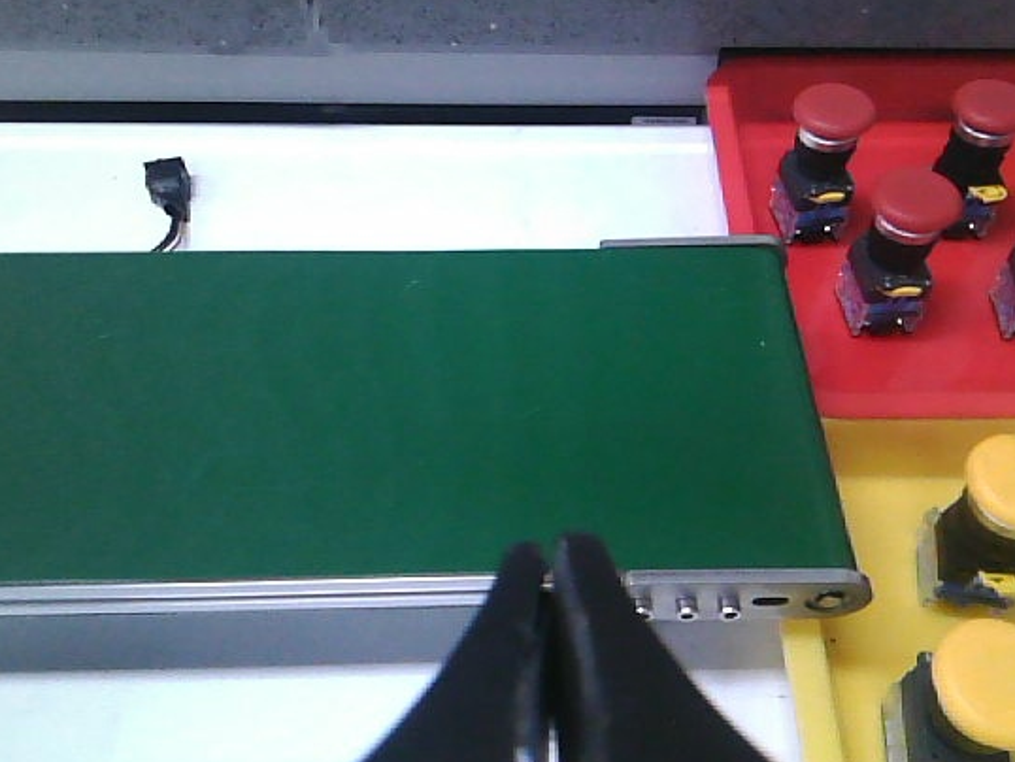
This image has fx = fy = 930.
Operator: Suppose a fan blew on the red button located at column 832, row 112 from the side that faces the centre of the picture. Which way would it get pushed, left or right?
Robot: Right
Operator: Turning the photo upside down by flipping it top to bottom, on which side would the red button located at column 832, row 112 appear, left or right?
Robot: Right
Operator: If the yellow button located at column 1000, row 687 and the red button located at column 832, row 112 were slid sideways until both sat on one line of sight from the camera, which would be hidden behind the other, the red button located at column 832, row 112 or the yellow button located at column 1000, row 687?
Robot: The red button
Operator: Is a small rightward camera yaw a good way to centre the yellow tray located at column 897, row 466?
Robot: Yes
